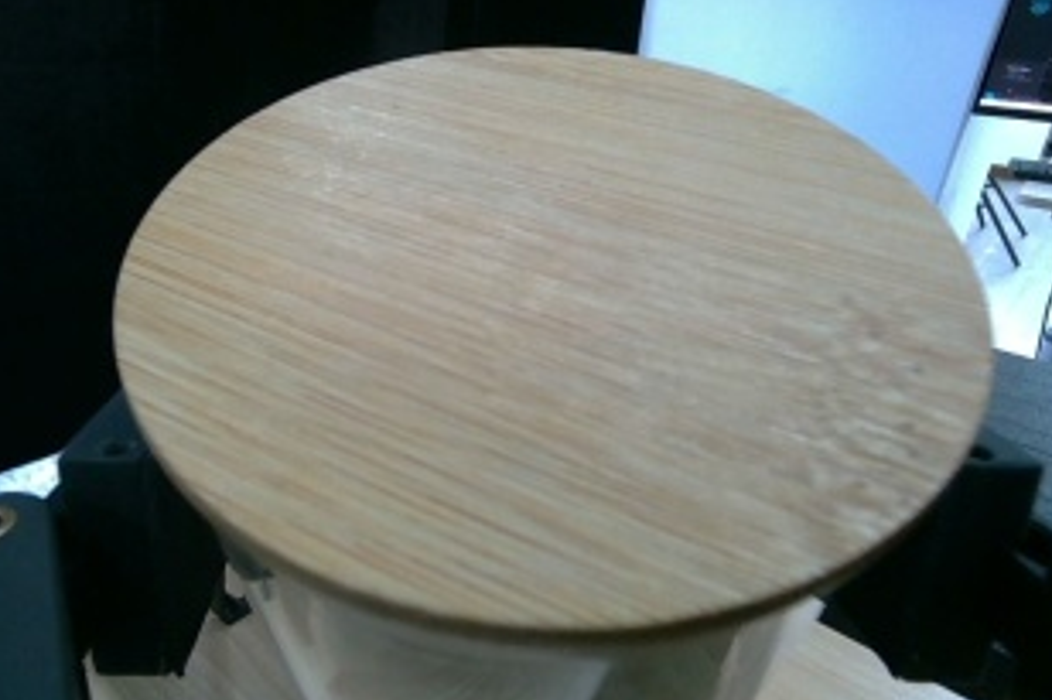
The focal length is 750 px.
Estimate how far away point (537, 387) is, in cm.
6.8
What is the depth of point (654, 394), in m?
0.067
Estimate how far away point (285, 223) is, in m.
0.086
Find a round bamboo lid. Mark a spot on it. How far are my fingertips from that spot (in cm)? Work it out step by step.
Where the fingertips would meet: at (496, 362), depth: about 11.2 cm
Round bamboo lid: at (555, 329), depth: about 7.3 cm
Ahead = object depth - fingertip depth = 7.3 - 11.2 = -3.9 cm
Right of the fingertips: about 0.3 cm
Down from the fingertips: about -0.6 cm
Total distance = sqrt(ahead^2 + right^2 + down^2) = sqrt((-3.9)^2 + 0.3^2 + (-0.6)^2) = 4.0 cm
